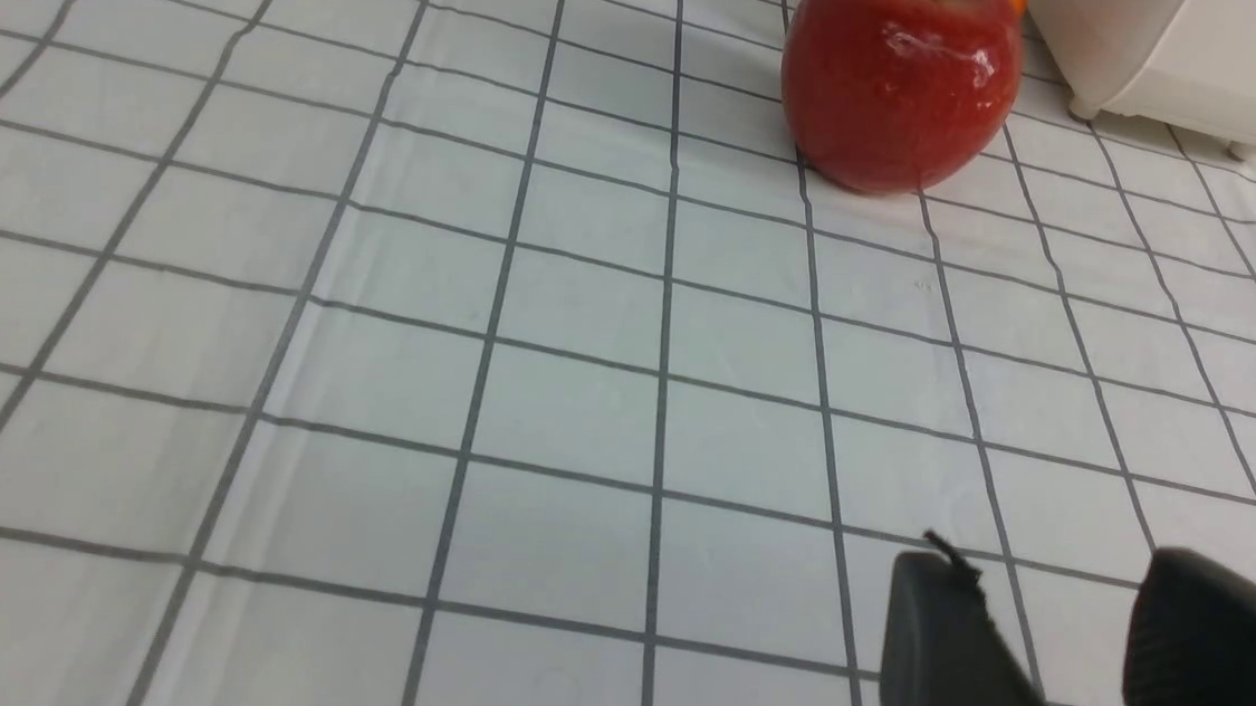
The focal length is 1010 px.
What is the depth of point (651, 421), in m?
0.258
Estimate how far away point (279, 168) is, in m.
0.287
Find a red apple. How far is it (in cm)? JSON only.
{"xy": [899, 55], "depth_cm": 31.7}
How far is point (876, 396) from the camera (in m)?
0.292
